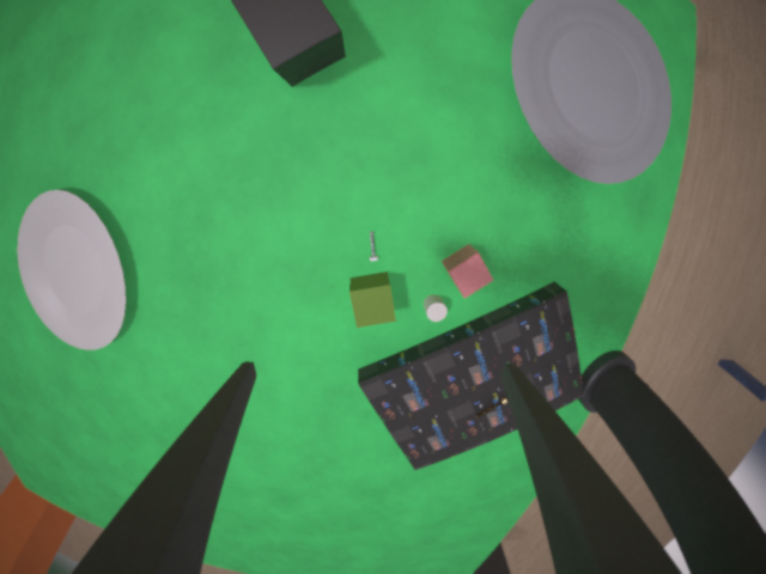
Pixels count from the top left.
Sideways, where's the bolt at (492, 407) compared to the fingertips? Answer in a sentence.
The left/right displacement of the bolt at (492, 407) relative to the tool tip is 12.0 cm right.
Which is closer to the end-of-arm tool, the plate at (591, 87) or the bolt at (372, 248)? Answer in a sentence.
Between the plate at (591, 87) and the bolt at (372, 248), the end effector is closest to the bolt.
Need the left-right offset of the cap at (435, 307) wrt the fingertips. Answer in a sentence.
With respect to the gripper tips, the lateral displacement of the cap at (435, 307) is 4.9 cm right.
